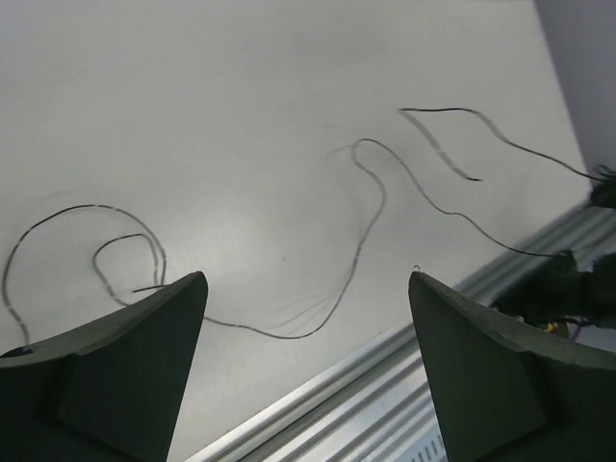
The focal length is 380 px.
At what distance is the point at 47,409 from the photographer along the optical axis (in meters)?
0.06

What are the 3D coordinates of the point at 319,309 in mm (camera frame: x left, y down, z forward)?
(-20, 69, 385)

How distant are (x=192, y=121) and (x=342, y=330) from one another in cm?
25.3

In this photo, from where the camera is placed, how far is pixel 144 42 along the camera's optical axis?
0.33 m

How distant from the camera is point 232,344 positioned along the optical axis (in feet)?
1.12

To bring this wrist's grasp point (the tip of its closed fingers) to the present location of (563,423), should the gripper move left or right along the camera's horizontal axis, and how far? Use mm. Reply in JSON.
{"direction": "right", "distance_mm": 44}

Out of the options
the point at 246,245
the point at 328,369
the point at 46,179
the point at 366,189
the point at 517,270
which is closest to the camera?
the point at 46,179

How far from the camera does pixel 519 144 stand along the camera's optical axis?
22.67 inches

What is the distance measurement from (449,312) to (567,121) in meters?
0.74

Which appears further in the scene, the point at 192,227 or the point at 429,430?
the point at 429,430

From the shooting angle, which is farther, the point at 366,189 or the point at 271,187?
the point at 366,189

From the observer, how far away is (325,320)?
1.269 feet

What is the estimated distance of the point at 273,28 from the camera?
0.40m

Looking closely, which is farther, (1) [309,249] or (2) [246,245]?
(1) [309,249]

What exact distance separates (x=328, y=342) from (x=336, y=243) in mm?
103

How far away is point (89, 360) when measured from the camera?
0.07 meters

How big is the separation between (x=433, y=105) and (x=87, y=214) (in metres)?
0.43

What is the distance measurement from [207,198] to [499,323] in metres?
0.29

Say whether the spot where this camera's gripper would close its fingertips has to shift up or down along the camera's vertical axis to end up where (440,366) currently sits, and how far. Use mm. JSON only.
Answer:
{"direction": "down", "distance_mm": 21}

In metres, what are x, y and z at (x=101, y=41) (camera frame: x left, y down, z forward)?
(0.167, -0.170, 0.318)

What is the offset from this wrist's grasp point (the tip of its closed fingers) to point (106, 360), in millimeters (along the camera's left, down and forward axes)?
(39, 8, -70)

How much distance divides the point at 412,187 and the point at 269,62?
0.22 meters

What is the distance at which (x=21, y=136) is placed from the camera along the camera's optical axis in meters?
0.29

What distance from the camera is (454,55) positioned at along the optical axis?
0.53 meters

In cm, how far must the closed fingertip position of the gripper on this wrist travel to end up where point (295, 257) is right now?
22.8

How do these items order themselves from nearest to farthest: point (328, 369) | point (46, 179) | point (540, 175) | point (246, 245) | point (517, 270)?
point (46, 179)
point (246, 245)
point (328, 369)
point (517, 270)
point (540, 175)

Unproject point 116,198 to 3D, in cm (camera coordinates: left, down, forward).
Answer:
(15.1, -3.5, 31.2)
